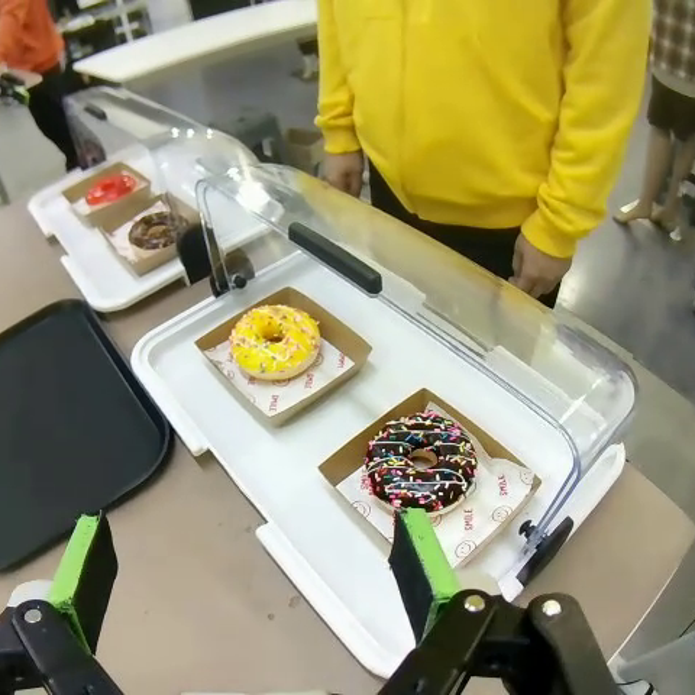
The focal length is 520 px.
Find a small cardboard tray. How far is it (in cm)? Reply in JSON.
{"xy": [277, 401], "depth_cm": 51.5}
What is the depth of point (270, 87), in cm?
220.6
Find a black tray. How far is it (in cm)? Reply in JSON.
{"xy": [48, 433], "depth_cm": 53.9}
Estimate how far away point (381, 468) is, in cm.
41.6
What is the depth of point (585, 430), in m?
0.273
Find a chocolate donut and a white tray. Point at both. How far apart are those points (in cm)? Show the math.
Chocolate donut: pixel (422, 462), depth ≈ 41.8 cm
White tray: pixel (329, 550), depth ≈ 40.8 cm
Difference across the image ≈ 10.5 cm
Depth difference = 41.8 − 40.8 = 1.0 cm
Distance = √(difference across the image² + depth difference²) = √(10.5² + 1.0²) = 10.5 cm
